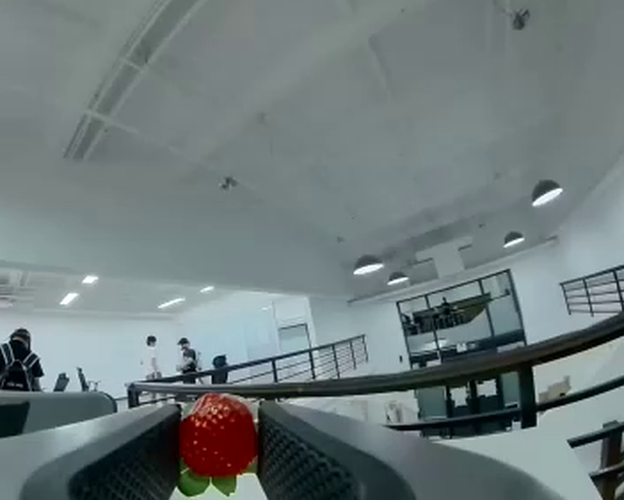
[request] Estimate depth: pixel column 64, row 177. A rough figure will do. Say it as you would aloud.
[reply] one hundred ninety-six centimetres
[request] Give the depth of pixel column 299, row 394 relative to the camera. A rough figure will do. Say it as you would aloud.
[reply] one hundred twenty-eight centimetres
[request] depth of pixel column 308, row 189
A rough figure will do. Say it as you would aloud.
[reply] four hundred sixty-five centimetres
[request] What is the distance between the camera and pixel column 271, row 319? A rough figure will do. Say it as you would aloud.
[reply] six hundred sixty-three centimetres
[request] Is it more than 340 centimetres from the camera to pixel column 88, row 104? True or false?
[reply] false
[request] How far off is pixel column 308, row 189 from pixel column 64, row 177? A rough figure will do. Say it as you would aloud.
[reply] three hundred sixty-two centimetres
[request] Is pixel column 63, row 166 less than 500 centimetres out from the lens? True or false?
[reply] true
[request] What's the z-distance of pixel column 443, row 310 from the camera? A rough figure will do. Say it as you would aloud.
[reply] eight hundred twenty-seven centimetres
